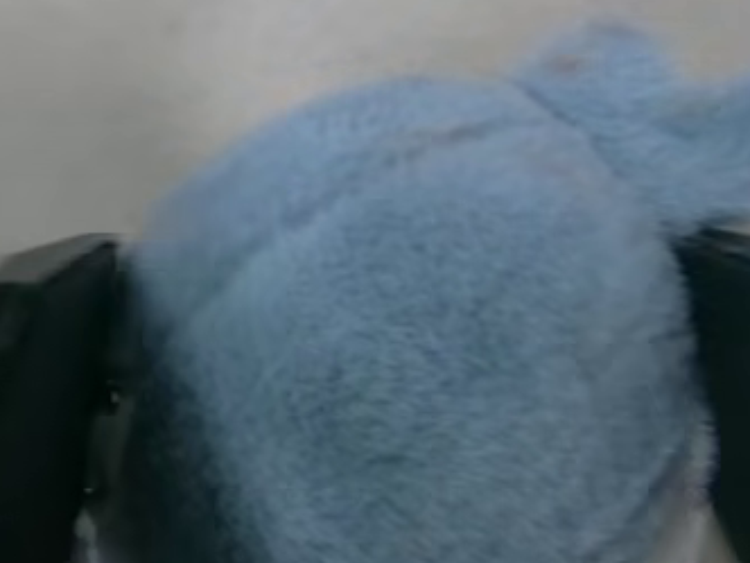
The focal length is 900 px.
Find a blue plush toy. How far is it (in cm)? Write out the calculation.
Pixel: (423, 344)
Endpoints: (132, 259), (709, 429)
Size in the image = sqrt((709 - 132)^2 + (429 - 259)^2) = 602 px
True size ≈ 6.0 cm
Depth = focal length * true size / size in the image = 900 * 6.0 / 602 = 9.0 cm
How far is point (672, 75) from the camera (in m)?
0.101
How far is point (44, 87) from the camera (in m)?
0.134
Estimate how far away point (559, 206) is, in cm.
8.6
